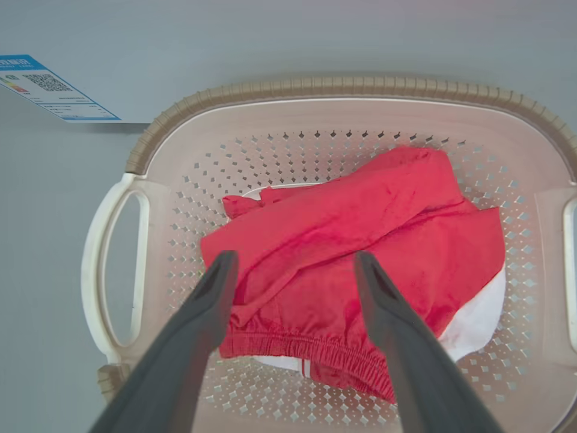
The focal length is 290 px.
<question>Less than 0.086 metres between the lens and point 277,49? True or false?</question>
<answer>false</answer>
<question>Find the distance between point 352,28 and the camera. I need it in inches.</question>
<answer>approx. 7.4 inches</answer>
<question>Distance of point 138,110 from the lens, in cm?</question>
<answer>approx. 29.1 centimetres</answer>
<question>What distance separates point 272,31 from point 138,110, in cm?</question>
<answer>approx. 16.9 centimetres</answer>
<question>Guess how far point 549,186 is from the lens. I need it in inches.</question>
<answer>approx. 6.6 inches</answer>
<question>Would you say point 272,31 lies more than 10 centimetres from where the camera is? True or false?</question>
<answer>true</answer>
